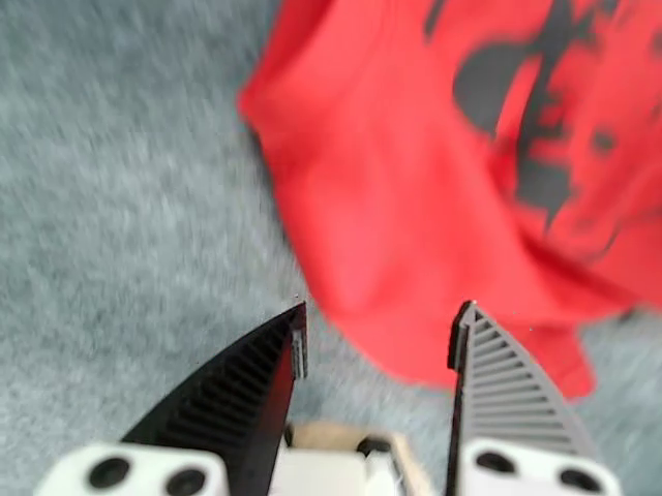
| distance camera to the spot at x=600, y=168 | 18.3 cm |
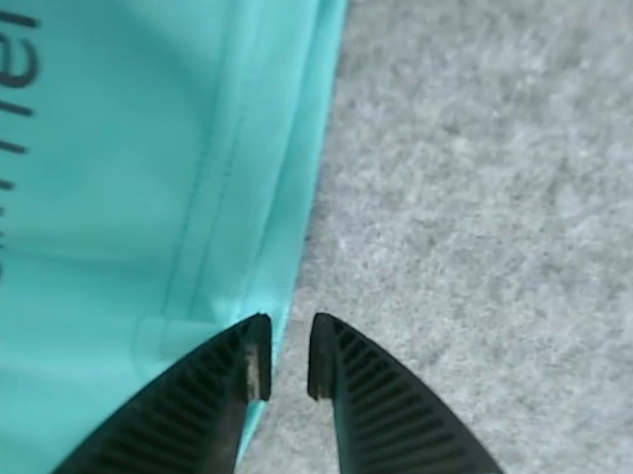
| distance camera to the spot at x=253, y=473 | 15.6 cm |
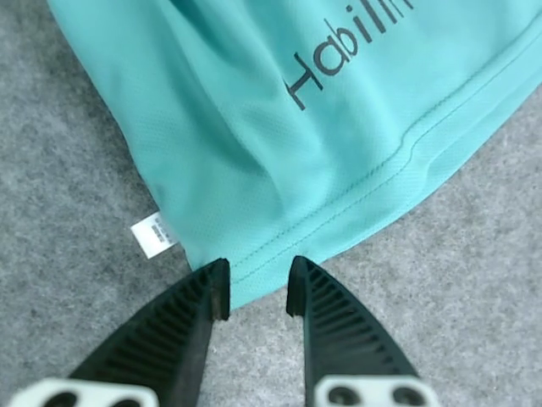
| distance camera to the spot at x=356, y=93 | 15.8 cm |
